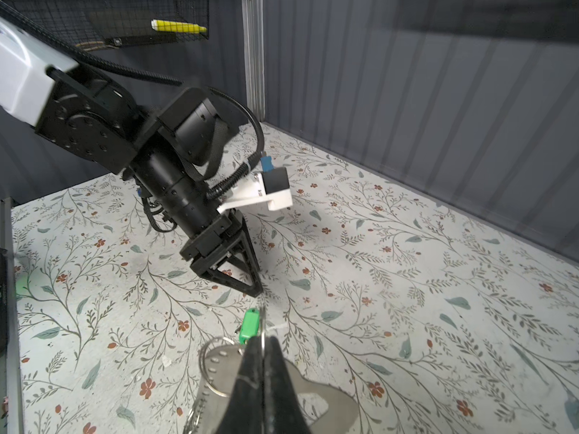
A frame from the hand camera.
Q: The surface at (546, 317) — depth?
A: approx. 37.7 centimetres
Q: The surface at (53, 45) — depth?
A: approx. 19.0 centimetres
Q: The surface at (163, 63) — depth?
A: approx. 60.8 centimetres
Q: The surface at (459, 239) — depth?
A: approx. 47.9 centimetres
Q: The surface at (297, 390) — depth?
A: approx. 28.6 centimetres
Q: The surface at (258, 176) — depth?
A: approx. 28.4 centimetres
